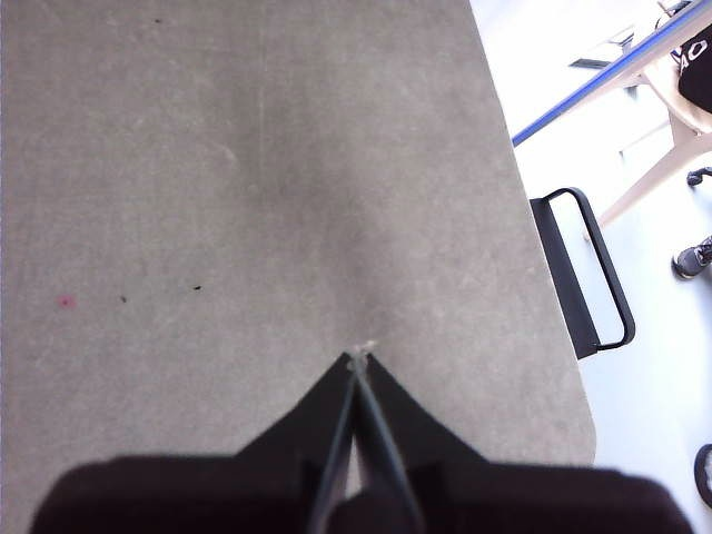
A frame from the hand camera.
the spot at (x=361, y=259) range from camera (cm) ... 46.4
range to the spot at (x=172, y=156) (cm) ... 41.5
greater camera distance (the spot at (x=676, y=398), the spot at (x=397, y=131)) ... spot at (x=676, y=398)
